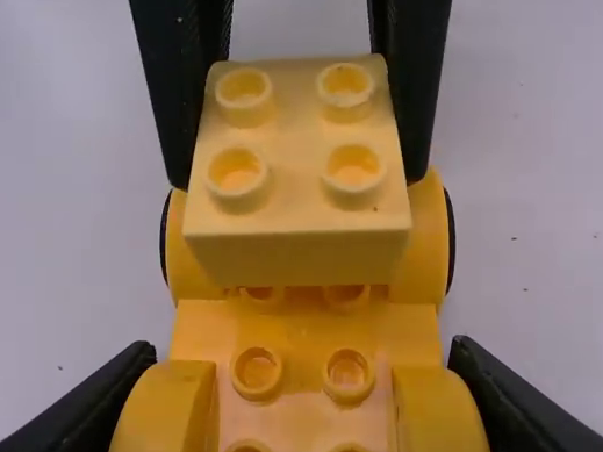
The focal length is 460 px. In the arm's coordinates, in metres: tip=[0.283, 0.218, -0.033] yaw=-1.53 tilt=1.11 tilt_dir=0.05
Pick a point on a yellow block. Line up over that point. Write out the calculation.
Yellow block: at (299, 199)
Where the gripper would land: (299, 365)
Offset right in the picture ≈ 0.000 m
Offset up in the picture ≈ 0.010 m
Picture right, in the arm's axes = (cos(yaw), sin(yaw)) = (cos(-1.53), sin(-1.53)) = (0.041, -0.999)
Picture up, in the arm's axes = (-sin(yaw), cos(yaw)) = (0.999, 0.041)
Move = offset right × picture right + offset up × picture up = 0.000 × (0.041, -0.999) + 0.010 × (0.999, 0.041) = (0.010, 0.000) m
Target = tip + move = (0.283, 0.218) + (0.010, 0.000) = (0.293, 0.218) m
Distance to move = √(0.010² + 0.000²) = 0.010 m
Lined up to begin with (within 0.02 m)? 0.010 < 0.02, so yes
